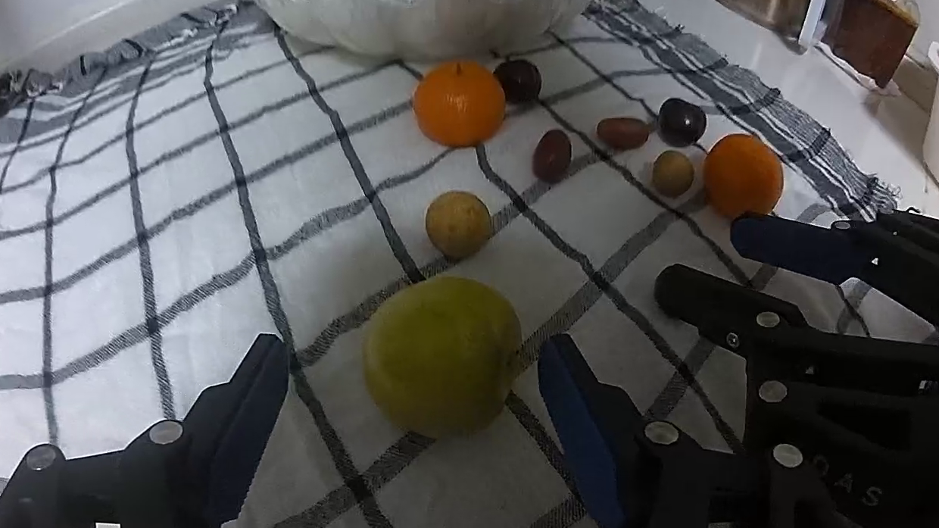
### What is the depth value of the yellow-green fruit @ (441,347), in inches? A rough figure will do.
5

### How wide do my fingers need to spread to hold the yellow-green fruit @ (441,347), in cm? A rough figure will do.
4

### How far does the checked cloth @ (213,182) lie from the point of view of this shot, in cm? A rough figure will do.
23

